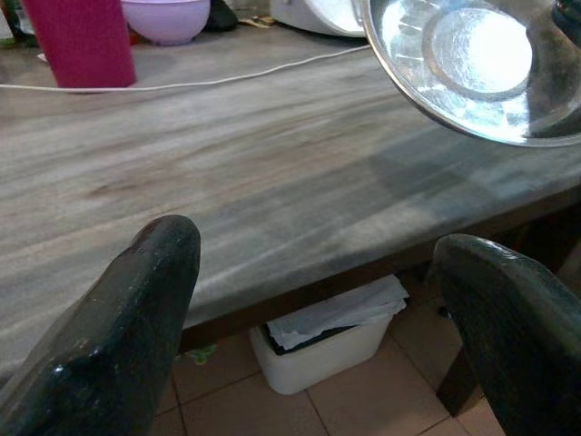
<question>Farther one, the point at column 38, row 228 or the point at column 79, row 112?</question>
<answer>The point at column 79, row 112 is further.</answer>
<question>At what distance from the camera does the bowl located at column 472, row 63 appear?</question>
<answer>Estimated at 22.5 centimetres.</answer>
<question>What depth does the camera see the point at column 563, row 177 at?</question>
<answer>Around 26.0 centimetres.</answer>
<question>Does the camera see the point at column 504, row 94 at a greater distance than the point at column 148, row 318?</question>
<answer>yes</answer>
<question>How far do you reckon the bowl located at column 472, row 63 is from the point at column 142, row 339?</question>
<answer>They're about 23.9 centimetres apart.</answer>
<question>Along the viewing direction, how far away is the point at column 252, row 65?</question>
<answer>It's 44.7 centimetres away.</answer>
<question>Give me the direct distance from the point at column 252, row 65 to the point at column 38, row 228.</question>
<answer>Estimated: 32.0 centimetres.</answer>
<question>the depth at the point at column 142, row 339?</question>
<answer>Around 6.6 centimetres.</answer>
